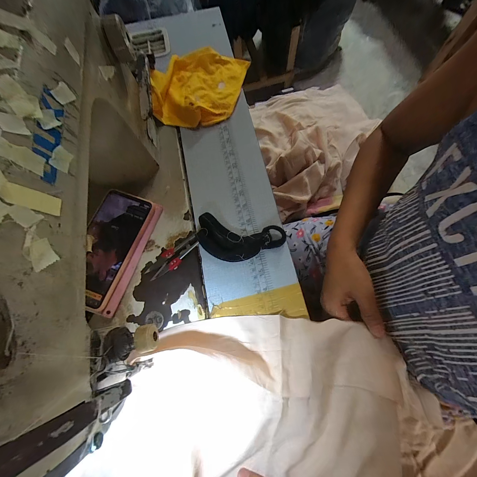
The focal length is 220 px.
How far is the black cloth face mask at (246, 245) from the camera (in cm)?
29.9
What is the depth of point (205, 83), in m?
0.368
